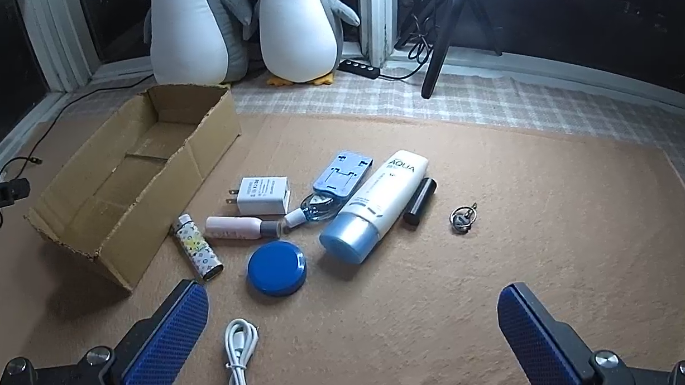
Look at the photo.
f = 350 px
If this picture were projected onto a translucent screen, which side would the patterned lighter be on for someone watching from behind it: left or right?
Right
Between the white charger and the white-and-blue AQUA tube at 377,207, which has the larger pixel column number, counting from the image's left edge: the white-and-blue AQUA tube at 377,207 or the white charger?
The white-and-blue AQUA tube
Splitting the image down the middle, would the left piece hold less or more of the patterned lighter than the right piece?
More
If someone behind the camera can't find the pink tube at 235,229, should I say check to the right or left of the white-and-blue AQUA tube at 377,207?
Left
